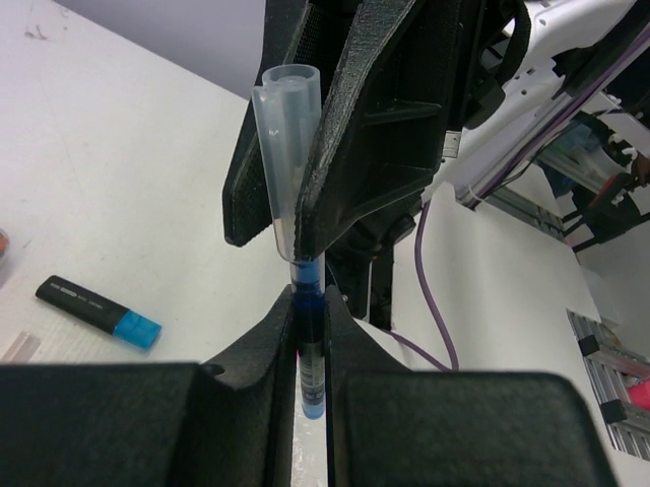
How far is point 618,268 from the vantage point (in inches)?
95.85

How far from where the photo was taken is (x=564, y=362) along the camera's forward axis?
636mm

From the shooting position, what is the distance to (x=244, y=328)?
415 mm

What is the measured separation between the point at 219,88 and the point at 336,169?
64.3cm

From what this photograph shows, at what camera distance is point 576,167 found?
1236 millimetres

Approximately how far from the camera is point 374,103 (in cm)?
10.3

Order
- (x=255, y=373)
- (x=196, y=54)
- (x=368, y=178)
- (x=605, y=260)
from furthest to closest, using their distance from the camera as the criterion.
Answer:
(x=605, y=260)
(x=196, y=54)
(x=368, y=178)
(x=255, y=373)

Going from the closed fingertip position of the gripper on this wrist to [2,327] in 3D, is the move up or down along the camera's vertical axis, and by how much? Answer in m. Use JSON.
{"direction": "down", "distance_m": 0.041}

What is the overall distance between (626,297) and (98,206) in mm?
2831

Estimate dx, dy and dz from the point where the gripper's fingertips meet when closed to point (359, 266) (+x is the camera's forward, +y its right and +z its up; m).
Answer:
(0.368, 0.044, -0.001)

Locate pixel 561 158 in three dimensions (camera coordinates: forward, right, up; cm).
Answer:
(122.4, 71.7, 27.4)

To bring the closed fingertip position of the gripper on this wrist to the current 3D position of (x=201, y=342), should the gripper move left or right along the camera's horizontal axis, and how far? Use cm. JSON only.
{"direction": "left", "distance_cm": 11.8}

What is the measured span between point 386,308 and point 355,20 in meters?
0.454

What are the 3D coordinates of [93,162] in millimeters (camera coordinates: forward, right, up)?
(450, -273, 96)

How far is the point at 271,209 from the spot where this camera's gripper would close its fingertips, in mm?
72

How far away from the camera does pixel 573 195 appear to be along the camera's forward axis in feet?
4.285

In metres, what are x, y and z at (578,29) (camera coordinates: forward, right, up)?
(0.330, 0.208, 0.183)

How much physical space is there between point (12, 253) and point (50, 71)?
284 mm

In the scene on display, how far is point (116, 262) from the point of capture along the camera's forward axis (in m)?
0.393

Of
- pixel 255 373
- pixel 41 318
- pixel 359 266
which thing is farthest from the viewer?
pixel 359 266

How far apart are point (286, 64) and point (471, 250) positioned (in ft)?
2.180

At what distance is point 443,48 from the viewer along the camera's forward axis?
0.121m

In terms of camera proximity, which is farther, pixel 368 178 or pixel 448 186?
pixel 448 186

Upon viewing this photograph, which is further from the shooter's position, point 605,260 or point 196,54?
point 605,260

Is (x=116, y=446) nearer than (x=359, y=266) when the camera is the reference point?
Yes

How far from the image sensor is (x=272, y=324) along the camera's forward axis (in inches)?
4.29

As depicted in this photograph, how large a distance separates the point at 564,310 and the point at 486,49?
0.640 m
